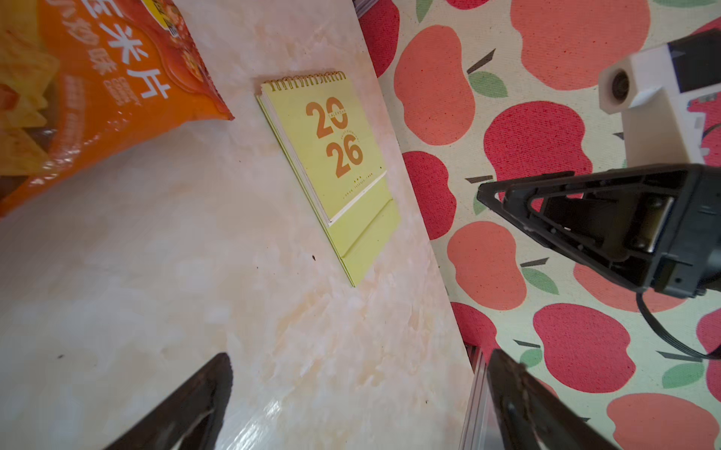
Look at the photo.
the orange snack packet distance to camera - 12.2 centimetres
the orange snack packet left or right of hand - Left
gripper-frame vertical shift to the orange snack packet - Up: 9.0 centimetres
